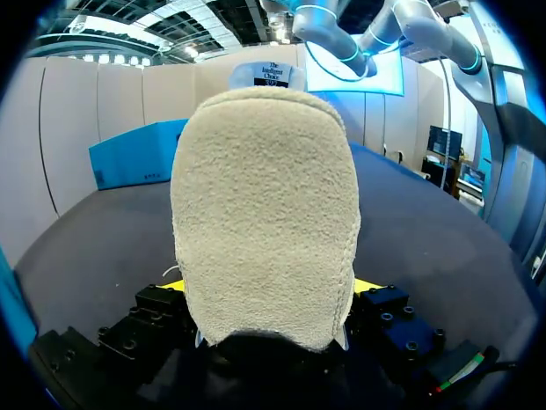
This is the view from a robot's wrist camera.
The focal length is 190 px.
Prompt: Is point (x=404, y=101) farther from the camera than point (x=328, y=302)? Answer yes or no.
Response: Yes.

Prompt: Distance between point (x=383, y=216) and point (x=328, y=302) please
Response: 8.3 inches.

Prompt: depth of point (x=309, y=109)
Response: 1.8 inches.

